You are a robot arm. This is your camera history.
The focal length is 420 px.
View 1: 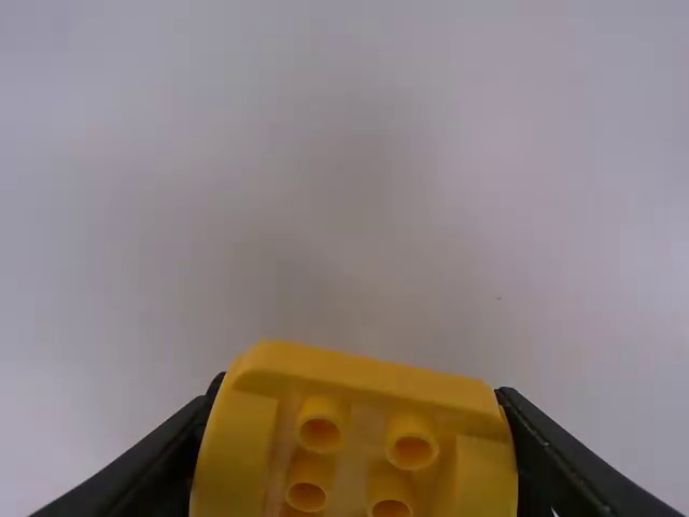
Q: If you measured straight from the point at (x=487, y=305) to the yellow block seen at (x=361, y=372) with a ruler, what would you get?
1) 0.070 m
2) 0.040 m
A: 1
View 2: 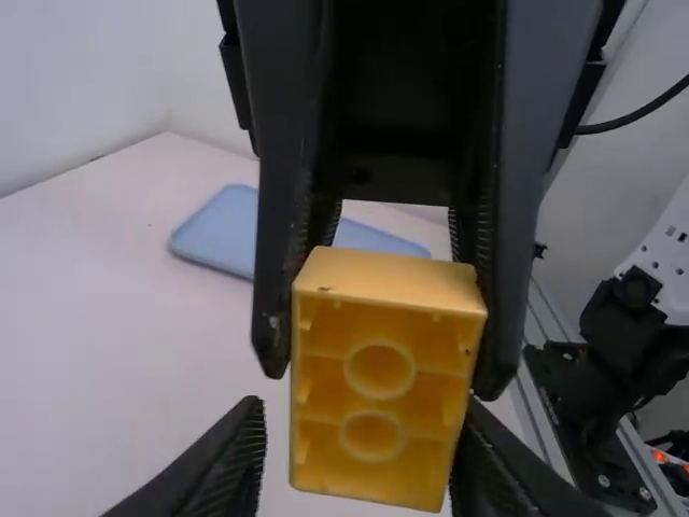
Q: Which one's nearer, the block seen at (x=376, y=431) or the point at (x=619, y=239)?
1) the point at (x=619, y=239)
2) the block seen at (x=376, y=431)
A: 2
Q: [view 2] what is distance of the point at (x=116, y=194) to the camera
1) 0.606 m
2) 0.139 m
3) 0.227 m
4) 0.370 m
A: 1
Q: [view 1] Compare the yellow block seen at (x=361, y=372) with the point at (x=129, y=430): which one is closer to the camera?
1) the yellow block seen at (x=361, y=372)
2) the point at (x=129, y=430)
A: 1
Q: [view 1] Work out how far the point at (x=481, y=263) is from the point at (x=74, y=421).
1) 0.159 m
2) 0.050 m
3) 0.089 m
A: 1
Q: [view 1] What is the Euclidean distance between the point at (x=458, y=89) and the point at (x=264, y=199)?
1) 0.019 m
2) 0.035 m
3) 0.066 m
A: 3
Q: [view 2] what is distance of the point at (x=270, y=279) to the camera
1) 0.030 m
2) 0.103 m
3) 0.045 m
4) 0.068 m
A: 4
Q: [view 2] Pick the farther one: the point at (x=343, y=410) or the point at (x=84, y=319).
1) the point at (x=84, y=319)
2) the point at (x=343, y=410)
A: 1
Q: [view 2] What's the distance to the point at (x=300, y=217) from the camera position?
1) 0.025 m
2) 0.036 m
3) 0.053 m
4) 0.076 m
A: 4
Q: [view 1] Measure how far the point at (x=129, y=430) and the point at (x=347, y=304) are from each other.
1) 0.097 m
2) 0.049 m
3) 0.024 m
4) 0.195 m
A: 1
